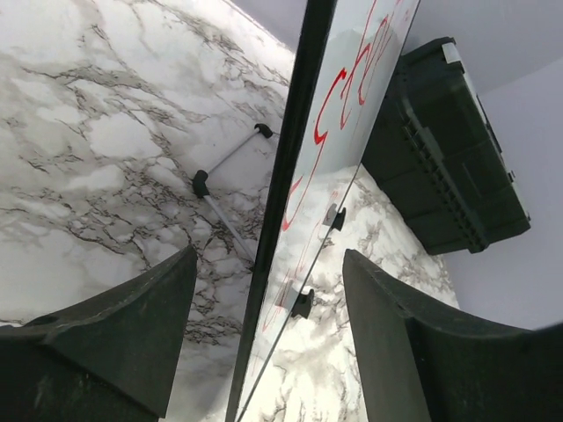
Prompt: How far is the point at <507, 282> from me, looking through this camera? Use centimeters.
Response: Approximately 82.5 centimeters.

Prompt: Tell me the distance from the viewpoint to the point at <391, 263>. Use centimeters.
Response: The point at <391, 263> sits about 60.3 centimeters away.

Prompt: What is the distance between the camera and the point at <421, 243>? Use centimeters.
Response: Depth: 78.0 centimeters.

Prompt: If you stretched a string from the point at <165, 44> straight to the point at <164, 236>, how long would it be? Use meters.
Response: That's roughly 0.200 meters.

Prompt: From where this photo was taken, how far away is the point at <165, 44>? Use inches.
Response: Roughly 13.2 inches from the viewpoint.

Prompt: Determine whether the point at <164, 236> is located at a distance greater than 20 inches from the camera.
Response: No.

